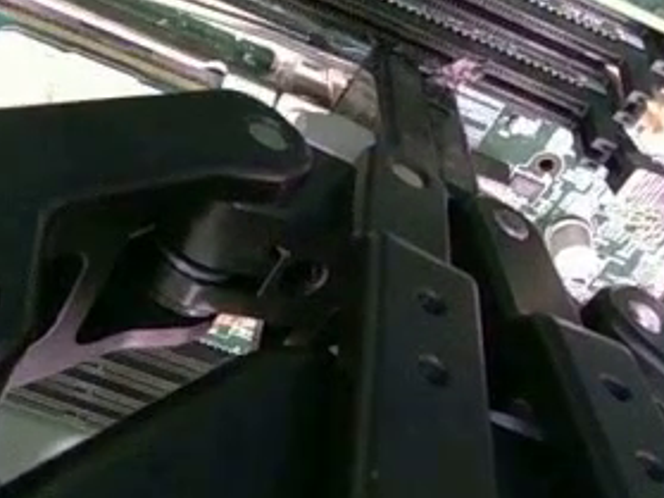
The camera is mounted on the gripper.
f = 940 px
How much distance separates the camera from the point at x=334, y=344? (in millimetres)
91 millimeters.
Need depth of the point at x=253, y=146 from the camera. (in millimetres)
106 millimeters.
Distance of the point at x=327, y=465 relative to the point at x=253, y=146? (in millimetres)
43 millimeters.
